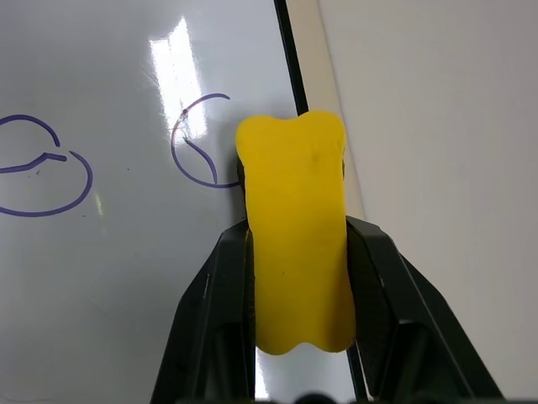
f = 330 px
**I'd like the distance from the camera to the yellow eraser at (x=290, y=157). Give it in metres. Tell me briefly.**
From where the picture was taken, the yellow eraser at (x=290, y=157) is about 0.094 m away.

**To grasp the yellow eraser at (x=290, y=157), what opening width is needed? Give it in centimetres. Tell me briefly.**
A grasp on the yellow eraser at (x=290, y=157) requires a jaw opening of about 2.5 cm.

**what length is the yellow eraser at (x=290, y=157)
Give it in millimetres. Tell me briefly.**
The longest measurement of the yellow eraser at (x=290, y=157) is around 61 mm.

